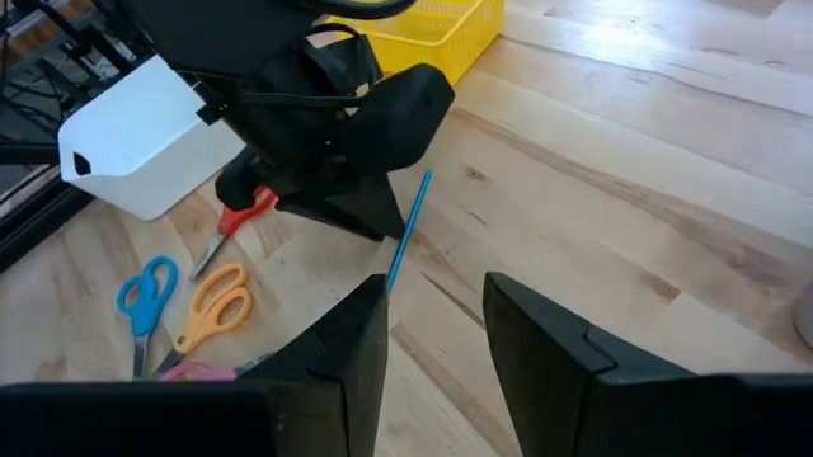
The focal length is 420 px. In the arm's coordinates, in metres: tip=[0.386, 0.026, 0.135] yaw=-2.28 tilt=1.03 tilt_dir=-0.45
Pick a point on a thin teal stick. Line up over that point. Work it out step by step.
Thin teal stick: pixel (427, 175)
Spot straight below the gripper: (533, 407)
Gap right in the picture ≈ -0.052 m
Gap up in the picture ≈ 0.177 m
Picture right, in the arm's axes = (cos(yaw), sin(yaw)) = (cos(-2.28), sin(-2.28)) = (-0.651, -0.759)
Picture up, in the arm's axes = (-sin(yaw), cos(yaw)) = (0.759, -0.651)
Move = gap right × picture right + gap up × picture up = -0.052 × (-0.651, -0.759) + 0.177 × (0.759, -0.651) = (0.168, -0.076) m
Goal = tip + move = (0.386, 0.026) + (0.168, -0.076) = (0.554, -0.050) m
Length of the move = √(0.168² + (-0.076)²) = 0.184 m
Lined up to begin with (within 0.02 m)? 0.184 ≥ 0.02, so no
